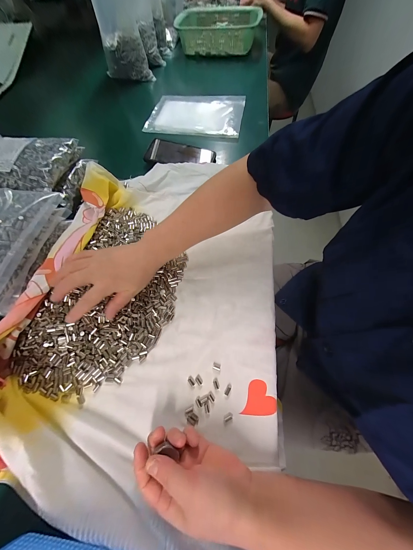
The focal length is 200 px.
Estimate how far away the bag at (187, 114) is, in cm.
55.8
